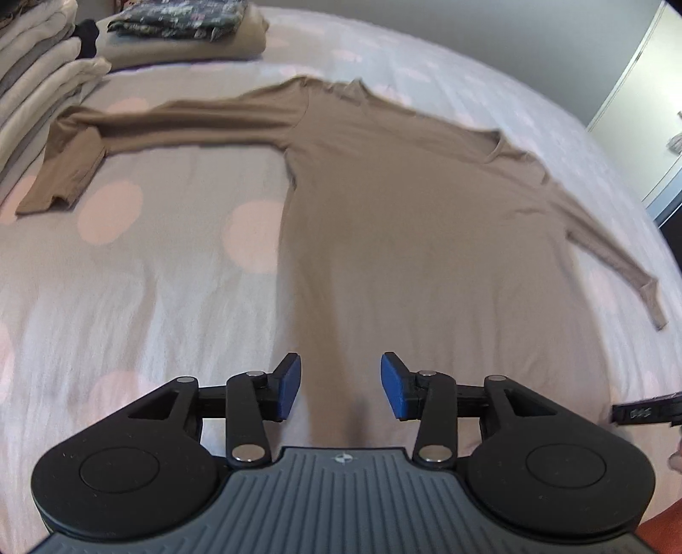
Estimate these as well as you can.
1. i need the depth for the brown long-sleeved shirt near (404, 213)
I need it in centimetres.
30.2 cm
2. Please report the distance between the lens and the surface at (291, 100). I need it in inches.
13.9 in
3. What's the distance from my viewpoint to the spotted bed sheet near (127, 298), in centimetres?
19.3 cm
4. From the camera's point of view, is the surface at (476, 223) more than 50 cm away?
no
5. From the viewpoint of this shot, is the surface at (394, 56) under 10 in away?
no
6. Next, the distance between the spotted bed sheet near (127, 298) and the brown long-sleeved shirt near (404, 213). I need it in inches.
10.1 in
